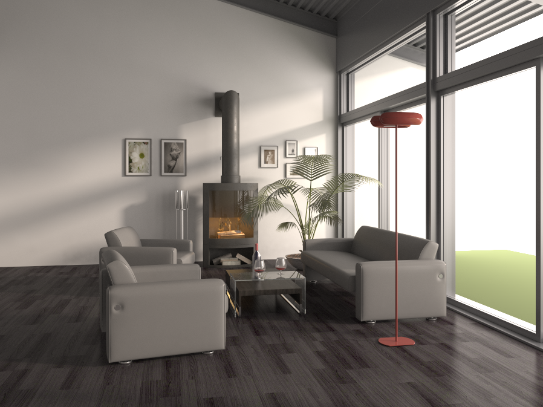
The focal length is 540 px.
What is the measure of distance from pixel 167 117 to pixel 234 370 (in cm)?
548

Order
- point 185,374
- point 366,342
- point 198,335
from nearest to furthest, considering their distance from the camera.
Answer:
point 185,374
point 198,335
point 366,342

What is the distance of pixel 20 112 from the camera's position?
7932 mm

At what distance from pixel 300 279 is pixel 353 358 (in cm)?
148

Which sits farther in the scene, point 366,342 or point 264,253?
point 264,253

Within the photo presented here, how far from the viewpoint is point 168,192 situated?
838 centimetres

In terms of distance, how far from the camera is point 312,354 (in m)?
3.97

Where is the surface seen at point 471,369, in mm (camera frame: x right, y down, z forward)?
(1342, 1115, 3639)

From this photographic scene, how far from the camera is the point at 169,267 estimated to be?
461cm

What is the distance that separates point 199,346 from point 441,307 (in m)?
2.28

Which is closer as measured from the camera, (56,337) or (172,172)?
(56,337)

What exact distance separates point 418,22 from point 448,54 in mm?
637

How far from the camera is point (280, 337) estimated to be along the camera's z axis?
173 inches

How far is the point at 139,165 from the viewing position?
8.26 m

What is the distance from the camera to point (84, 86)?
8.08m

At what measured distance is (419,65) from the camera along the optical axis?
9.08 m

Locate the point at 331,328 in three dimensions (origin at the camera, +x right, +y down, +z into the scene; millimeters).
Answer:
(514, 1072, 4667)

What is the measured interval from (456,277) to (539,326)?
291cm

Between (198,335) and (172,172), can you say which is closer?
(198,335)

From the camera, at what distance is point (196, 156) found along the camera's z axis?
27.7ft

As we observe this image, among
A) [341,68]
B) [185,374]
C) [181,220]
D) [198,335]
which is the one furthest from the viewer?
[341,68]

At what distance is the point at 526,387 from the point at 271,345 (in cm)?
179

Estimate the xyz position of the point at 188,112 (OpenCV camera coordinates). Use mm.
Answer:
(-1308, -1437, 8387)
